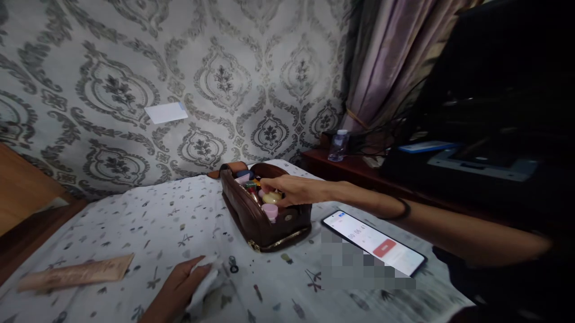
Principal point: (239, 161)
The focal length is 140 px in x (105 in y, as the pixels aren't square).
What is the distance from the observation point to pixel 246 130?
66.3 centimetres

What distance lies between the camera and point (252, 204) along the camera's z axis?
0.278m

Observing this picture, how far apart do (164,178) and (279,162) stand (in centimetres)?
57.7

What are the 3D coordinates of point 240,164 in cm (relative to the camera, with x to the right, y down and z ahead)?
(0.2, 1.6, 51.5)

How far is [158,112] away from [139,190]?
1.512 feet

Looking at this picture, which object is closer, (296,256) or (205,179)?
(296,256)

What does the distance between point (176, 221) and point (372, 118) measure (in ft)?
3.720

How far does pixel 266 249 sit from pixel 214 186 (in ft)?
1.158

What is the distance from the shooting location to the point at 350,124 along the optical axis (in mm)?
822

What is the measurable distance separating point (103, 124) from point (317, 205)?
0.789m

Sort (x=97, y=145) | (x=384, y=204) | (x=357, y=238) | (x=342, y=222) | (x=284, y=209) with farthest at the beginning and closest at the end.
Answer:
(x=97, y=145) → (x=342, y=222) → (x=357, y=238) → (x=284, y=209) → (x=384, y=204)

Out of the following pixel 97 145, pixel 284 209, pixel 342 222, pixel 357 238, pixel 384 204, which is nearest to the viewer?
pixel 384 204

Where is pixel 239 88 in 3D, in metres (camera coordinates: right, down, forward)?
(-0.001, -0.380, 0.557)

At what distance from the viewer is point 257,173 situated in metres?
0.511

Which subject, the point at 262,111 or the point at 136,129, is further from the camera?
the point at 262,111

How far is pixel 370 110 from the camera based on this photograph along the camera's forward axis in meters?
0.742

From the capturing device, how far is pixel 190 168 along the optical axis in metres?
0.694

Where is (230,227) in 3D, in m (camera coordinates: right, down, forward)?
(-0.026, 0.244, 0.395)

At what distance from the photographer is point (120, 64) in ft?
1.366

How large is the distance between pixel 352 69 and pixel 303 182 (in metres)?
0.815

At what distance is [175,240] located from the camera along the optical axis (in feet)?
1.253

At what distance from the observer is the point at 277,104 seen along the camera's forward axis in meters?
0.645

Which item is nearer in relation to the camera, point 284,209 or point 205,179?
point 284,209
